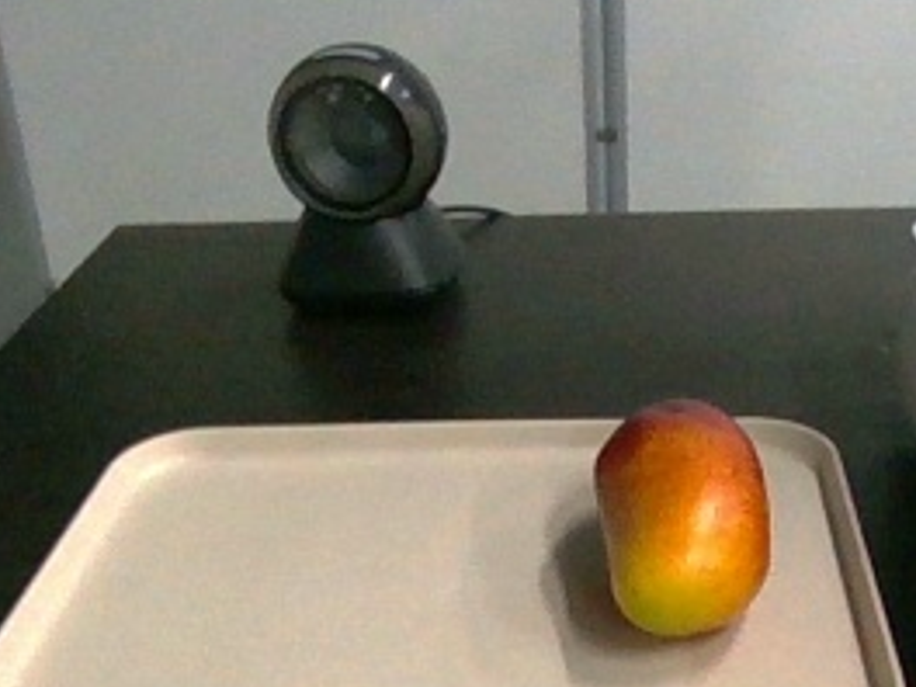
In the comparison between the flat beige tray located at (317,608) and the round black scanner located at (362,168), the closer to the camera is the flat beige tray.
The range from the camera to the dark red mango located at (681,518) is 18 inches.
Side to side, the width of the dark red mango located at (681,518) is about 2 inches.
